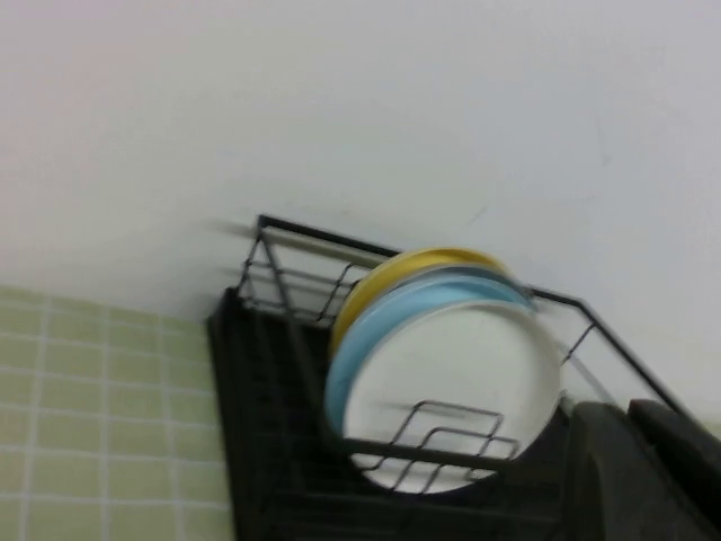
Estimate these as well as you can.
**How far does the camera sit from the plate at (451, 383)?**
approximately 596 mm

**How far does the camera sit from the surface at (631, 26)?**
approximately 667 mm

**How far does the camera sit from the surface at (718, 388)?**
approximately 1064 mm

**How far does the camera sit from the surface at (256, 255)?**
approximately 718 mm

